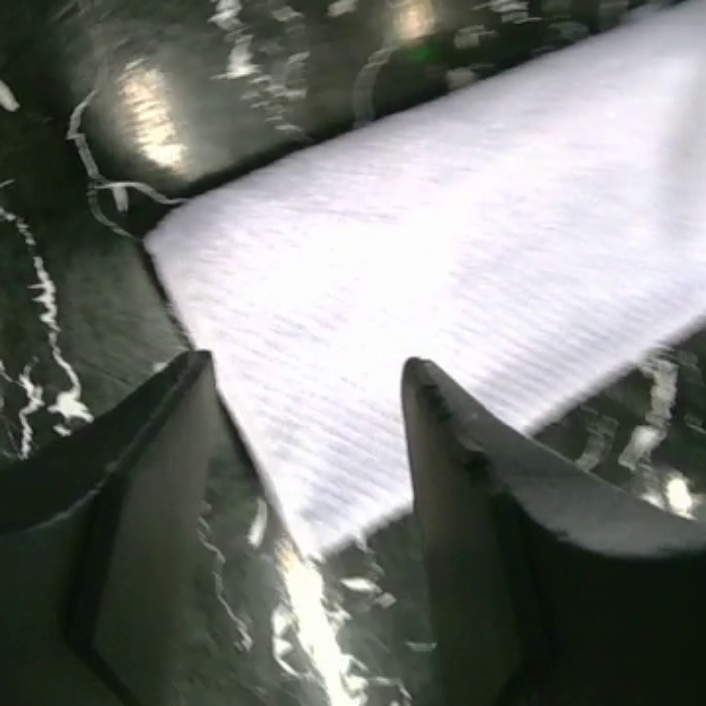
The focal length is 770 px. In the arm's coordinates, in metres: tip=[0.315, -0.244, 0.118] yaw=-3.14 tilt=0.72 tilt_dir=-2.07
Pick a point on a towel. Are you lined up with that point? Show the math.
Towel: pixel (524, 230)
Where the gripper would land if lowered vertically: (196, 273)
Error right in the picture ≈ 0.118 m
Error up in the picture ≈ 0.006 m
Picture right, in the arm's axes = (cos(yaw), sin(yaw)) = (cos(-3.14), sin(-3.14)) = (-1.000, -0.002)
Picture up, in the arm's axes = (-sin(yaw), cos(yaw)) = (0.002, -1.000)
Move = error right × picture right + error up × picture up = 0.118 × (-1.000, -0.002) + 0.006 × (0.002, -1.000) = (-0.118, -0.006) m
Goal = tip + move = (0.315, -0.244) + (-0.118, -0.006) = (0.197, -0.250) m
Length of the move = √((-0.118)² + (-0.006)²) = 0.118 m
Lined up (within 0.02 m)? 0.118 ≥ 0.02, so no
